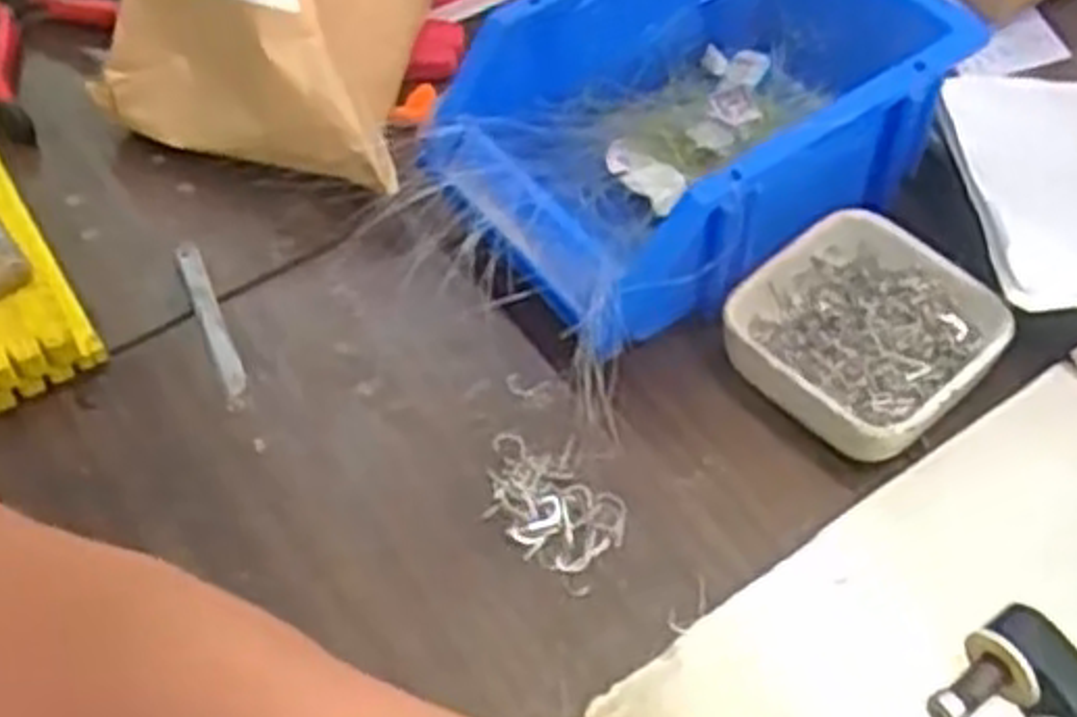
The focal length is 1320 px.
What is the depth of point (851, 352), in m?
0.463
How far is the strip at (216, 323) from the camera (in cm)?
50.5
